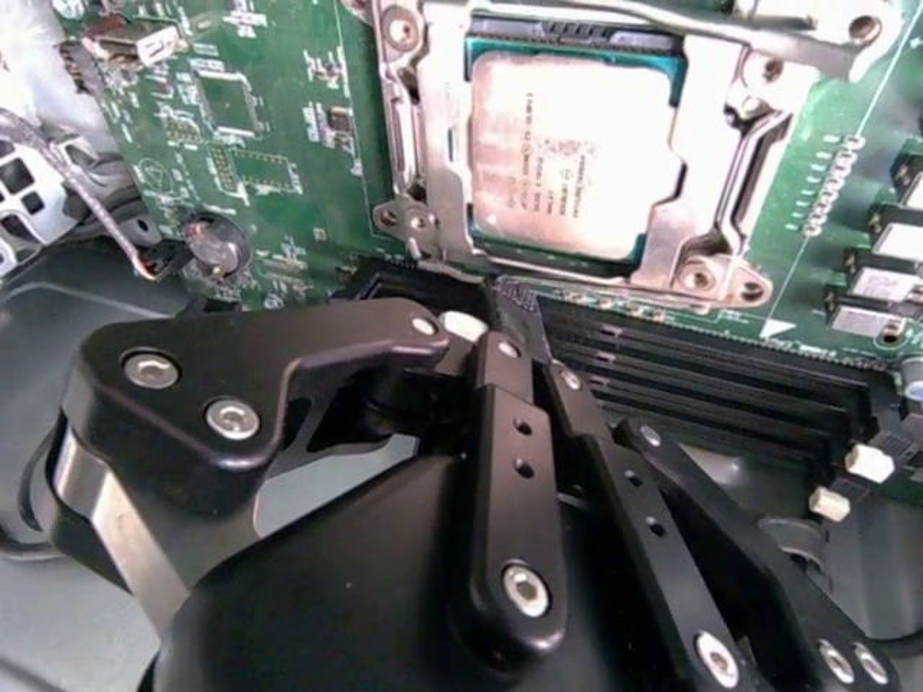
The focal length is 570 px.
1. What is the depth value of the motherboard seen at (276, 130), in inches? Number only.
6.0
2. How wide is the cpu seen at (577, 160), so I know how far to open the claw, in inches? Number only.
1.8
3. Need depth of the green circuit board seen at (261, 160) from the camera. Measure in inches. Number only.
6.4
4. please estimate depth for the cpu seen at (577, 160)
Measure in inches. Number only.
4.7
